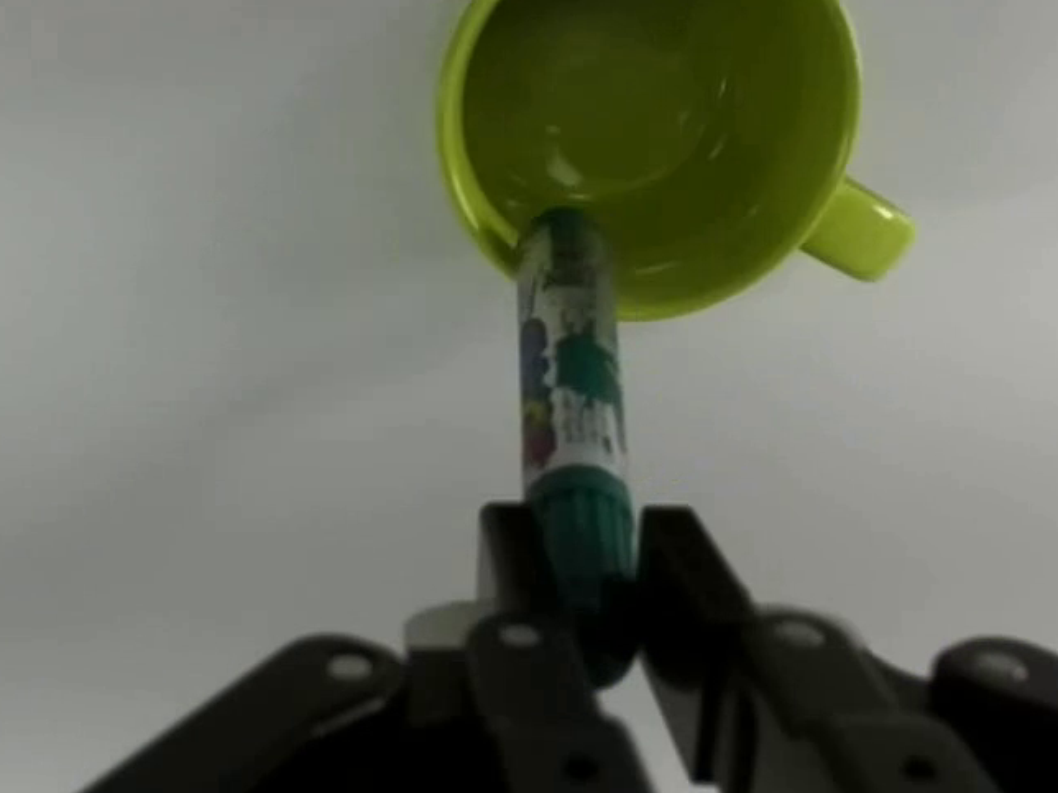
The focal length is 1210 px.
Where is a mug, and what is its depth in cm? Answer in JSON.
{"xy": [654, 68], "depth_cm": 32.7}
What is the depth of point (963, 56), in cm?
33.0
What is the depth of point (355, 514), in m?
0.395
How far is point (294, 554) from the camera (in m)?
0.402
